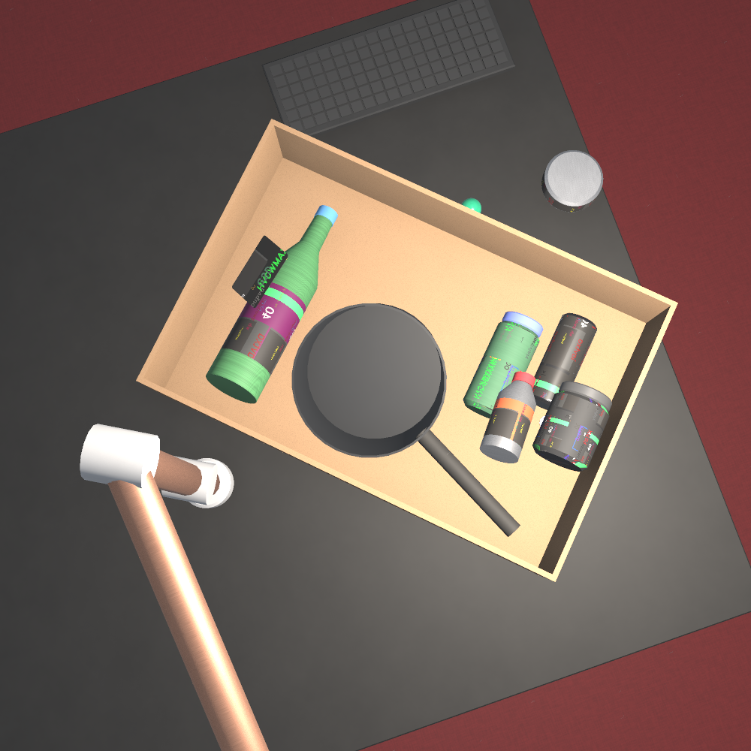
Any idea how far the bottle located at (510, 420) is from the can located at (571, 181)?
1.2 ft
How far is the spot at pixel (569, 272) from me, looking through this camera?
4.2 ft
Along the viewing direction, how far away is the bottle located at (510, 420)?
4.0 ft
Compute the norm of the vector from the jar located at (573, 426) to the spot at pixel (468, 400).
0.5 ft
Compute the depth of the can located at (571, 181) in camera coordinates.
4.4 ft
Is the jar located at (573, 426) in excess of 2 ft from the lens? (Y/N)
Y
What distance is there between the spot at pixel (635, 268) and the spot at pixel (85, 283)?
4.4 ft
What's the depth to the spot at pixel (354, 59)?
4.6 ft
